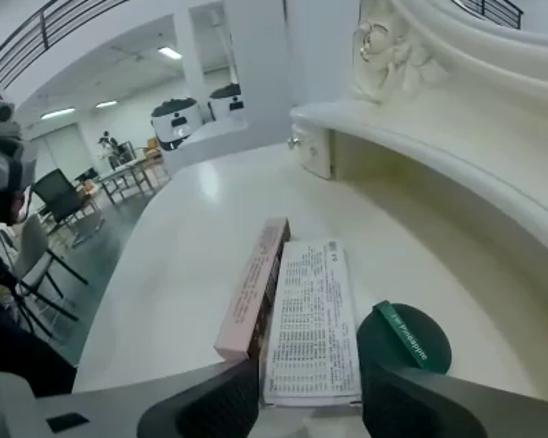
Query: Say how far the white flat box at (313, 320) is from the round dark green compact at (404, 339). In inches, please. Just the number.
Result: 2.1
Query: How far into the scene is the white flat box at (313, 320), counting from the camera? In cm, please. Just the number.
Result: 11.0
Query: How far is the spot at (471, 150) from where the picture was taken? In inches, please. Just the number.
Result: 3.6
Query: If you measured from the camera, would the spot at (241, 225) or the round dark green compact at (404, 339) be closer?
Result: round dark green compact at (404, 339)
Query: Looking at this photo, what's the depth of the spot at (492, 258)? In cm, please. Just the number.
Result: 12.1
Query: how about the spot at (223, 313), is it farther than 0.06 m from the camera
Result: yes
